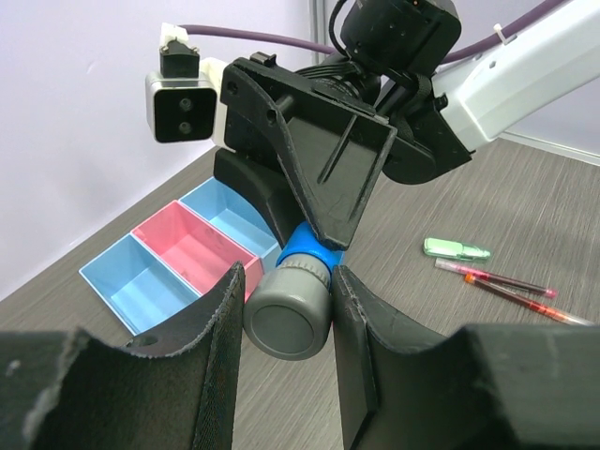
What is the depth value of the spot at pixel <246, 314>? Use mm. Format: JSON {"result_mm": 131}
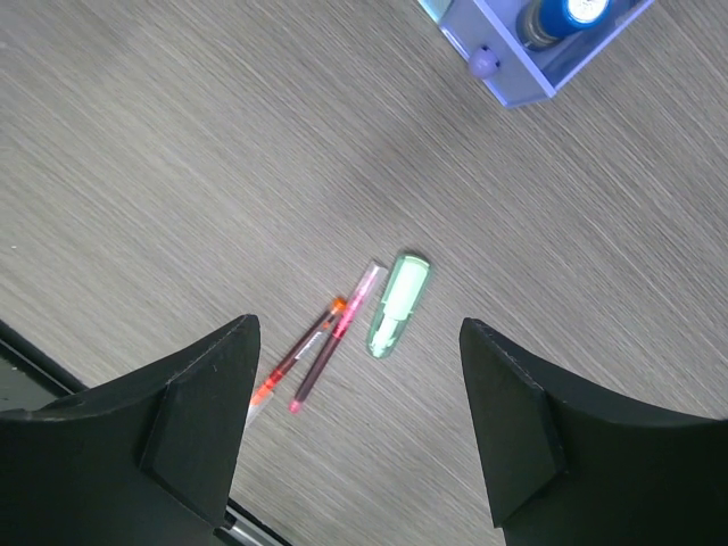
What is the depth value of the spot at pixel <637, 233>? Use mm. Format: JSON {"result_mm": 331}
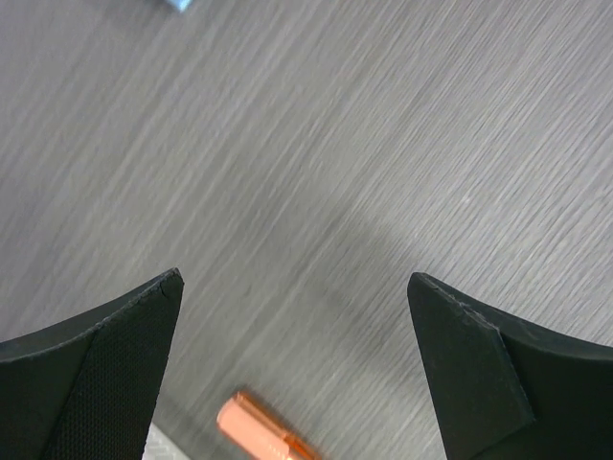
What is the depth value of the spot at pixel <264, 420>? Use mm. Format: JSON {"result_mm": 231}
